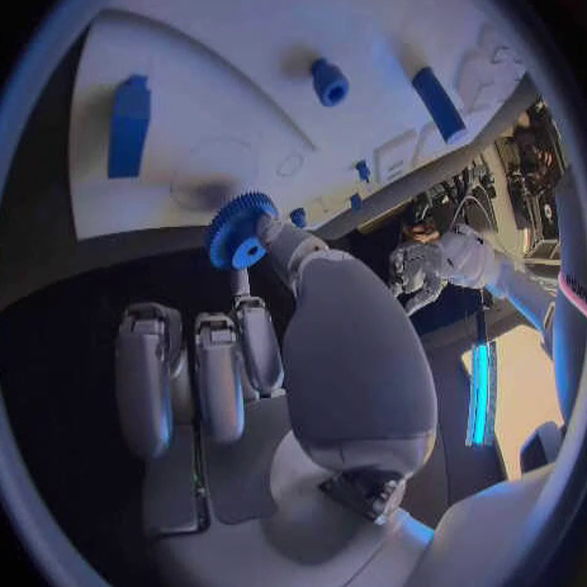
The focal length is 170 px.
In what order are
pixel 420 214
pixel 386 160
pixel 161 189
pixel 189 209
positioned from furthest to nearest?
pixel 420 214 > pixel 386 160 > pixel 189 209 > pixel 161 189

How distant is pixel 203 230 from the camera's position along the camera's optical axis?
0.17m

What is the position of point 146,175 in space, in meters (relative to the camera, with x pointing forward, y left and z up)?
(0.066, 0.082, 0.054)

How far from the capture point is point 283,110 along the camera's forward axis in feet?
0.25

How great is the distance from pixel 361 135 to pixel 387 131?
3.3 centimetres

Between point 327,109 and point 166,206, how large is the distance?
0.401 ft

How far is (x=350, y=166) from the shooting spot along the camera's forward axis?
6.98 inches

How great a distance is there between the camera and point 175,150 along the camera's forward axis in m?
0.07

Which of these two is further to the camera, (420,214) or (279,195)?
(420,214)

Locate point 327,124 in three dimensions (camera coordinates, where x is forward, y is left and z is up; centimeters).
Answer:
(9.7, -2.5, 9.5)

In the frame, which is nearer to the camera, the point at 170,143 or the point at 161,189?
the point at 170,143

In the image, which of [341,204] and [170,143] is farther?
[341,204]

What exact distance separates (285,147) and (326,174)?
0.08m

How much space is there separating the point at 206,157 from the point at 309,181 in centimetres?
12.0

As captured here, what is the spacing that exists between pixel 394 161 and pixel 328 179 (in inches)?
3.84

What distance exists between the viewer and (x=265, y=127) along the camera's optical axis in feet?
0.28

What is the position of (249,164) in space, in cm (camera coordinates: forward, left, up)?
(11.0, 3.2, 7.6)

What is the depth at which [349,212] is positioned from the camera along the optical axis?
0.39 meters

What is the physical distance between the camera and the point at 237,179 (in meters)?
0.12

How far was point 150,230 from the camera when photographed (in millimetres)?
108

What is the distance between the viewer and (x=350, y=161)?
0.17 meters

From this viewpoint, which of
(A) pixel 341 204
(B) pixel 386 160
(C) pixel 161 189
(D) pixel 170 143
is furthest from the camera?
(A) pixel 341 204

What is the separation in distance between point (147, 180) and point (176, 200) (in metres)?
0.03
